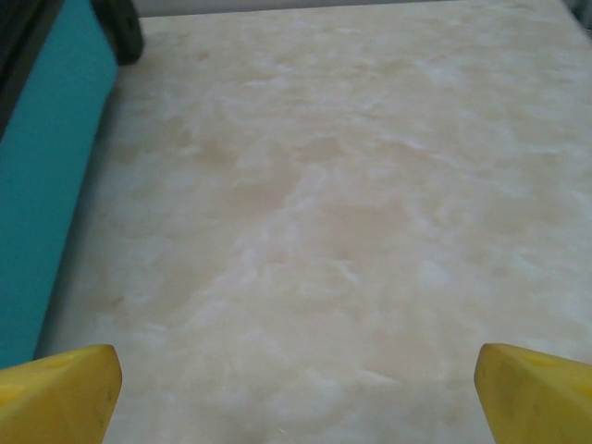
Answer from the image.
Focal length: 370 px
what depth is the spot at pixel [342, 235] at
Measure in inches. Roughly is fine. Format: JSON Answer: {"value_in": 9}
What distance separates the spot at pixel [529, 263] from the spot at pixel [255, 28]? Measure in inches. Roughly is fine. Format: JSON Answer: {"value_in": 13}
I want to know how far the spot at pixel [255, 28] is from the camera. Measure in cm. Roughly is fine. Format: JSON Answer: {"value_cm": 39}
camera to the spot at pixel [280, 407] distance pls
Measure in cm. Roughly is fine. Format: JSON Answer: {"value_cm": 19}
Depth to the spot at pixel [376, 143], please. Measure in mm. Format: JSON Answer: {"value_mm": 283}
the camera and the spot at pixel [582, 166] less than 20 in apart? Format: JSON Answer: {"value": true}
